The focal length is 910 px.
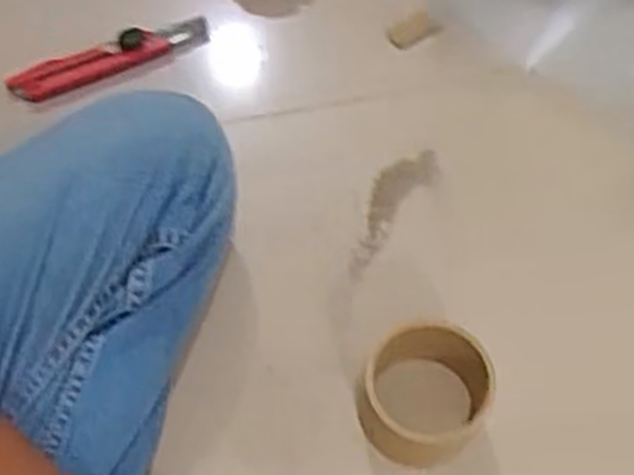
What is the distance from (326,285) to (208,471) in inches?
6.36

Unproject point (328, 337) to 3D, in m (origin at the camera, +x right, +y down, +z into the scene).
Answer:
(0.008, 0.072, 0.647)

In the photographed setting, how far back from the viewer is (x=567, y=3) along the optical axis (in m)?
0.806

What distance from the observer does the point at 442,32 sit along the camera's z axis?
0.800 metres

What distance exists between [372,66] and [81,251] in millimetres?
328

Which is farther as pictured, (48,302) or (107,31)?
(107,31)

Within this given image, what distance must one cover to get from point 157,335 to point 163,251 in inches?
2.11

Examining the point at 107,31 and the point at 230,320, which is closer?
the point at 230,320

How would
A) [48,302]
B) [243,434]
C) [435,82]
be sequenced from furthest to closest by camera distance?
[435,82] > [243,434] > [48,302]

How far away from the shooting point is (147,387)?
0.582 m

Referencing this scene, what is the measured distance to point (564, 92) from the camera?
76.0cm

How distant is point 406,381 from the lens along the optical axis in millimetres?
641

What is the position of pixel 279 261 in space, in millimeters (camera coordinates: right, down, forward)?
(-28, 18, 680)

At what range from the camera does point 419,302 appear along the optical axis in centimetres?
68.1

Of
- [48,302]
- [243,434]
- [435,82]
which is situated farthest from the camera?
[435,82]

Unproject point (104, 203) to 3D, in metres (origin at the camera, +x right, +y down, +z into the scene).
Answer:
(-0.133, -0.021, 0.576)

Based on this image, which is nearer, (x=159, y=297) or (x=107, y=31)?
(x=159, y=297)

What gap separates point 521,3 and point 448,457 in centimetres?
41.0

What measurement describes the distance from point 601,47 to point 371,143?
0.698 feet

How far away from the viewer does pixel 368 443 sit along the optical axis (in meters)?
0.621

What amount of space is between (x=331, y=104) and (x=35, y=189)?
0.914 feet

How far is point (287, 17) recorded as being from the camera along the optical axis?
2.668 feet

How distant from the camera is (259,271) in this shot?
671mm
